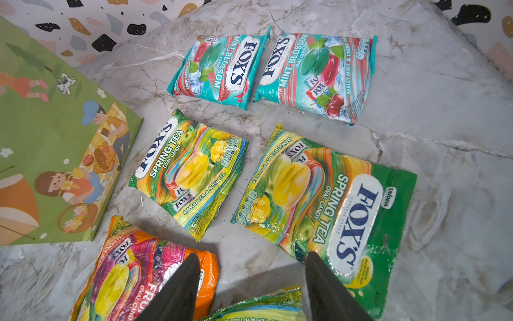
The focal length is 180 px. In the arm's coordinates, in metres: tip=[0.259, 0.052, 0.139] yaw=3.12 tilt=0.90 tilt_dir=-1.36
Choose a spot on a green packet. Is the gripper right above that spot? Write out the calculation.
Green packet: at (325, 202)
Where the gripper would land: (280, 250)
Gap right in the picture: about 0.051 m
Gap up in the picture: about 0.043 m
Picture right, in the arm's axes = (cos(yaw), sin(yaw)) = (cos(3.12), sin(3.12)) = (-1.000, 0.022)
Picture up, in the arm's axes = (-sin(yaw), cos(yaw)) = (-0.022, -1.000)
Move = gap right * picture right + gap up * picture up = 0.051 * (-1.000, 0.022) + 0.043 * (-0.022, -1.000) = (-0.052, -0.042) m
Goal = tip + move = (0.259, 0.052) + (-0.052, -0.042) = (0.207, 0.010) m
Length of the move = sqrt((-0.052)^2 + (-0.042)^2) = 0.067 m
Lined up (within 0.02 m)? 0.067 >= 0.02, so no
